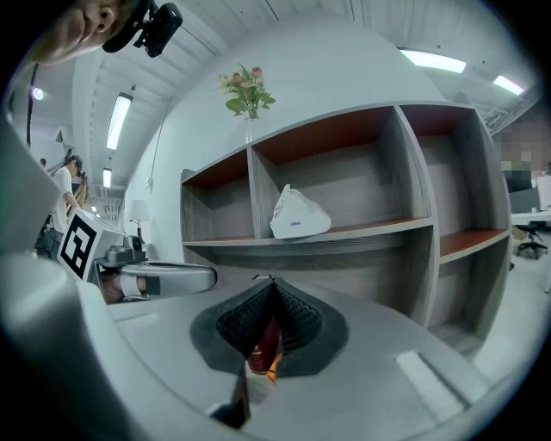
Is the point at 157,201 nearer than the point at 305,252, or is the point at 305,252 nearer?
the point at 305,252

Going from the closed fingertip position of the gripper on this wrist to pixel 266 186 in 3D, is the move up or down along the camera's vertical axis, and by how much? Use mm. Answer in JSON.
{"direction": "up", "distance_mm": 128}

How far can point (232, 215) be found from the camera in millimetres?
449

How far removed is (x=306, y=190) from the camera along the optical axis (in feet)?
1.114

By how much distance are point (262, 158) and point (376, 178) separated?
0.935 feet

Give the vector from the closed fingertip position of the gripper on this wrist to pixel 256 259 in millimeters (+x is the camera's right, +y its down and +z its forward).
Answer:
(-56, 78, 290)

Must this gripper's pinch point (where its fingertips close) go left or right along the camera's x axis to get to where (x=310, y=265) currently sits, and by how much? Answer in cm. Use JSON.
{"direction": "right", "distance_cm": 9.7}

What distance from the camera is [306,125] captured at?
0.213 m

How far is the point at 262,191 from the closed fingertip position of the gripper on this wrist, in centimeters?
20.8

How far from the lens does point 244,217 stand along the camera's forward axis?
426 millimetres

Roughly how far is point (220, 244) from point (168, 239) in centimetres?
75.0

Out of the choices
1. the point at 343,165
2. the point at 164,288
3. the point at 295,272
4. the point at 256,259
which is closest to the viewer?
the point at 164,288

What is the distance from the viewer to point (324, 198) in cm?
31.9

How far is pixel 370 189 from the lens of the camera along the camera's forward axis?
0.885 feet

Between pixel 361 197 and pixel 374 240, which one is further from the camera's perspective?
pixel 361 197

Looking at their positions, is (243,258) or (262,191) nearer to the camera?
(262,191)

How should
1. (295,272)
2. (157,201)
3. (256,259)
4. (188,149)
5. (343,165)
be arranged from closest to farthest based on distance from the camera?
1. (343,165)
2. (295,272)
3. (256,259)
4. (188,149)
5. (157,201)

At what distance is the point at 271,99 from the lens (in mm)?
336

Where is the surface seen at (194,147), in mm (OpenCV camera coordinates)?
(-465, -398, 616)

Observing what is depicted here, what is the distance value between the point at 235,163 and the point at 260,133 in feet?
0.371

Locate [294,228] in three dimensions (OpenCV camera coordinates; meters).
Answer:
(0.028, 0.016, 0.197)

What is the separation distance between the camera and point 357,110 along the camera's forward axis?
0.169m

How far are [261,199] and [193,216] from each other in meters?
0.311

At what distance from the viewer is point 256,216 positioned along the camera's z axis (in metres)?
0.254

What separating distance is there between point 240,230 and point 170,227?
627mm

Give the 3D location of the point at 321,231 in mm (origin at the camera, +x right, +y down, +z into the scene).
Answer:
(70, 21, 194)

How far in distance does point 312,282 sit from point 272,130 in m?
0.478
